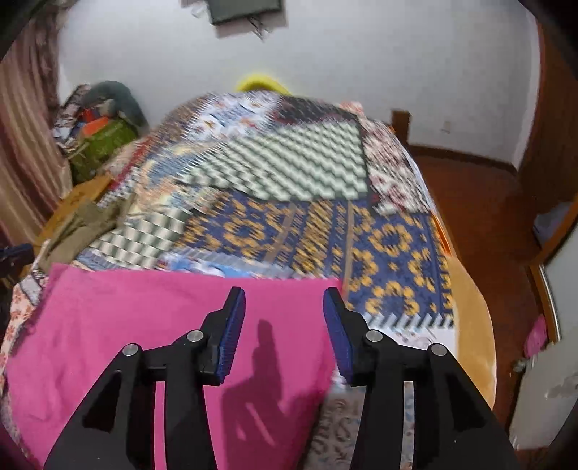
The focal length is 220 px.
**Can you tell if the point at (x=255, y=267) is more than 0.4 m away from the camera?
[a] Yes [b] No**
b

**Can you tell if the point at (x=157, y=238) is more than 0.1 m away from the camera?
[a] No [b] Yes**
b

**Can you tell if the point at (x=244, y=248) is more than 0.1 m away from the camera?
[a] Yes [b] No**
a

**Can you tell if the point at (x=401, y=206) is more than 0.48 m away from the camera?
[a] No [b] Yes**
a

